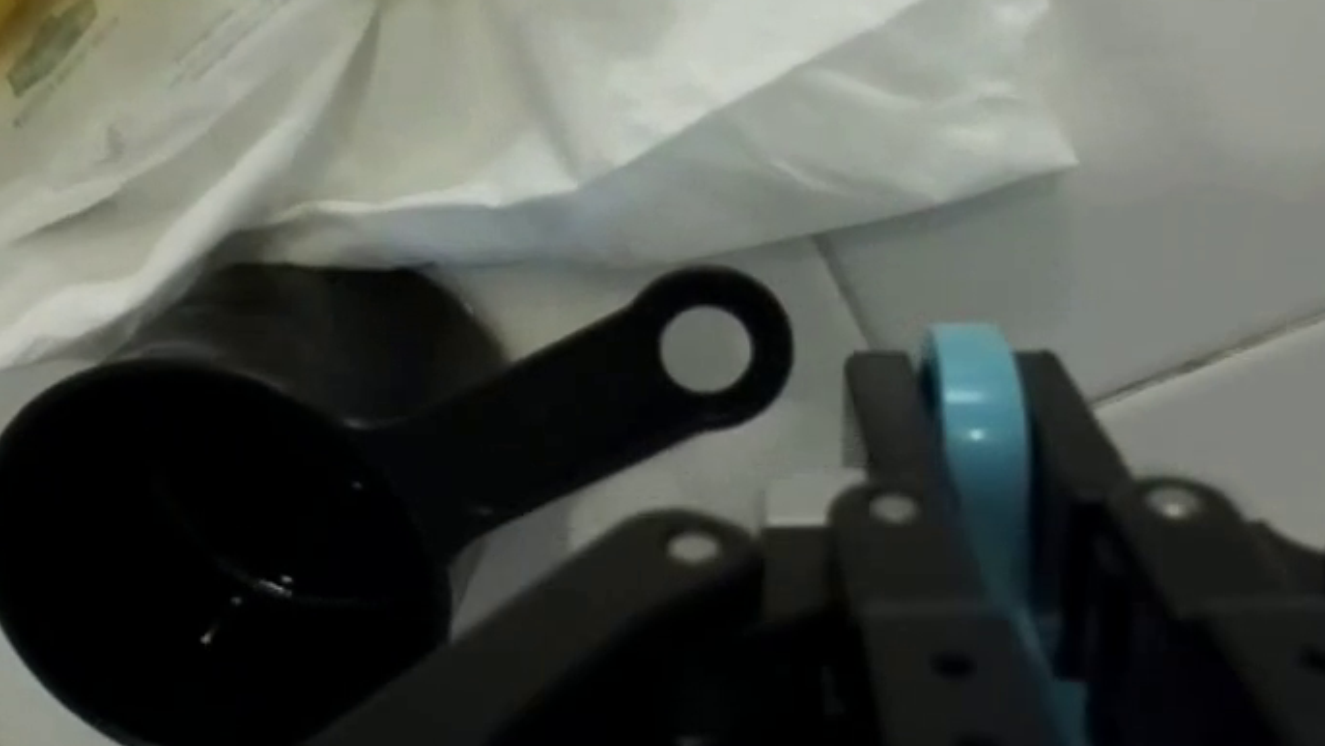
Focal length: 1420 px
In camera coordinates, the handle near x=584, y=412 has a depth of 8.0 inches.
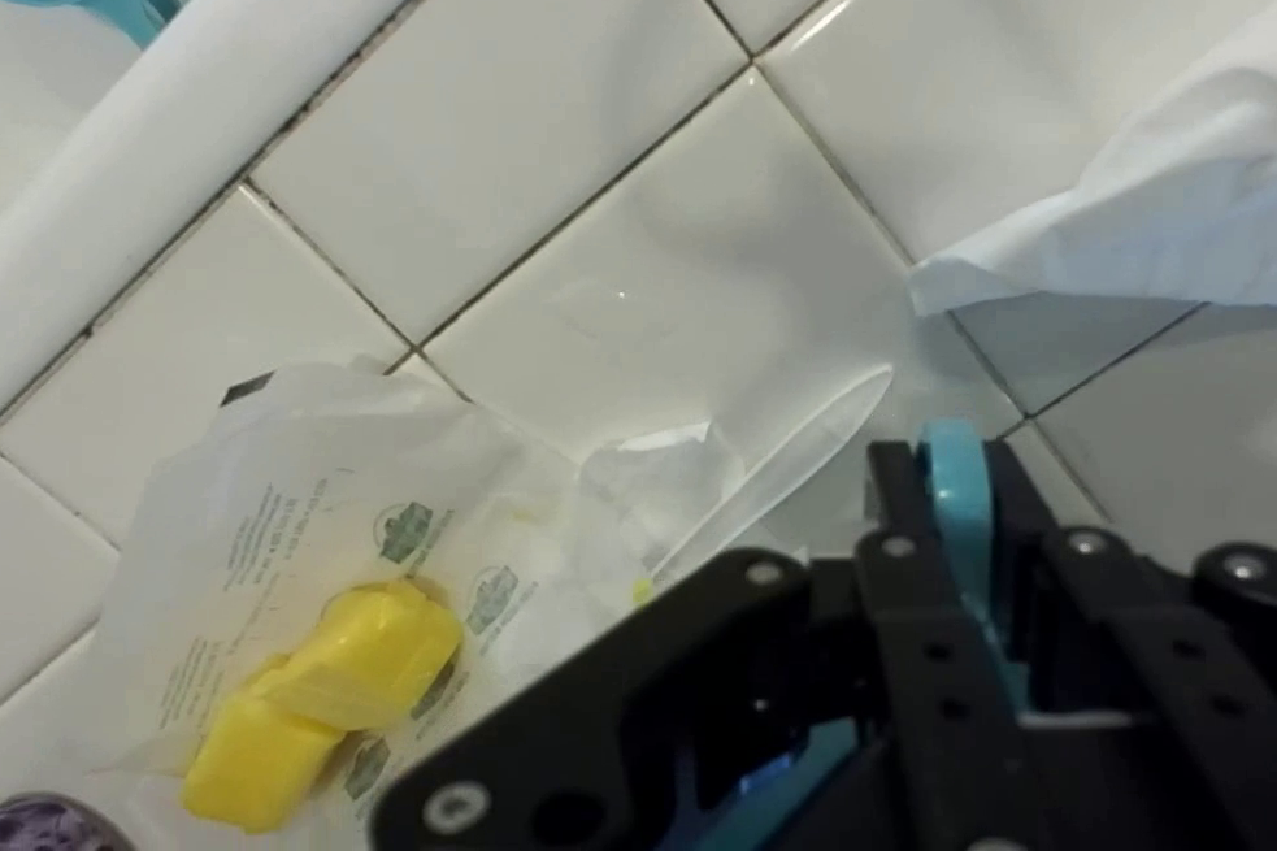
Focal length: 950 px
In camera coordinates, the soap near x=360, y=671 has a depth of 9.5 inches.
